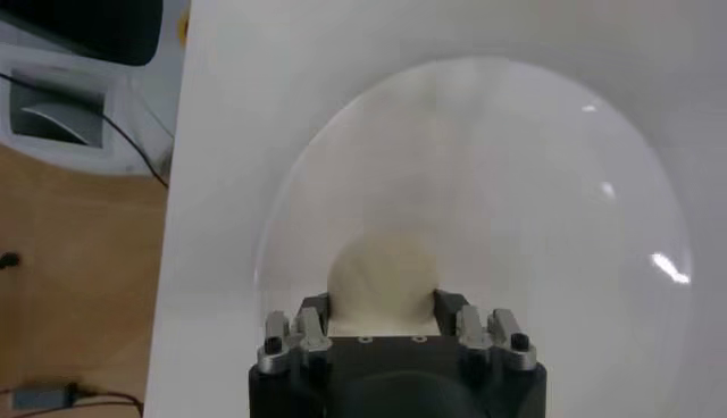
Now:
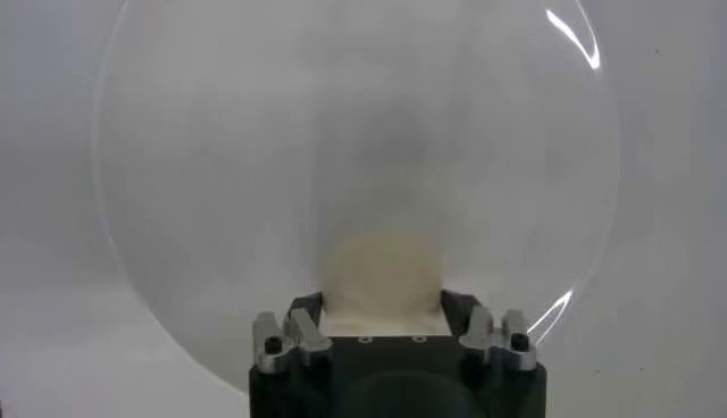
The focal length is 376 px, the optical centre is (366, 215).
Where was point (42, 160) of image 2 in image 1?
[213, 252]
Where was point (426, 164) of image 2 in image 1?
[513, 290]
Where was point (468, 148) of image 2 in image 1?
[552, 281]
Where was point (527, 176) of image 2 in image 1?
[602, 311]
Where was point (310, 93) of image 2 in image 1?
[426, 222]
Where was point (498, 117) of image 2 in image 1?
[581, 257]
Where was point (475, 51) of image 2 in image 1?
[568, 200]
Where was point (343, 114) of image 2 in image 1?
[450, 241]
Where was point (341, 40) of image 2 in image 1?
[457, 182]
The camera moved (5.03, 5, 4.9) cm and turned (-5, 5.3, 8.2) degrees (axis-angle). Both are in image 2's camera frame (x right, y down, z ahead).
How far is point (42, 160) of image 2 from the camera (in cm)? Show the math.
Match in image 1: (213, 252)
Lens distortion: small
Corrected for the turn = (213, 252) rotated by (5, -5.3, -8.2) degrees = (177, 245)
Parallax in x = 177 - 42 = 135 px
Pixels from centre = 177 - 366 = -189 px
Depth = (focal length × move right - pixels from centre × move ahead) / parallax = (376 × 5.03 - (-189) × 4.9) / 135 = (1891.28 - (-926.1)) / 135 = 2817.38 / 135 = 20.9 cm
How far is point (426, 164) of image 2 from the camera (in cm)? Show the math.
Match in image 1: (513, 290)
Lens distortion: small
Corrected for the turn = (513, 290) rotated by (5, -5.3, -8.2) degrees = (479, 236)
Parallax in y = 236 - 164 = 72 px
Pixels from centre = 236 - 215 = 21 px
Depth = (focal length × move down - pixels from centre × move ahead) / parallax = (376 × 5 - 21 × 4.9) / 72 = (1880 - 102.9) / 72 = 1777.1 / 72 = 24.7 cm
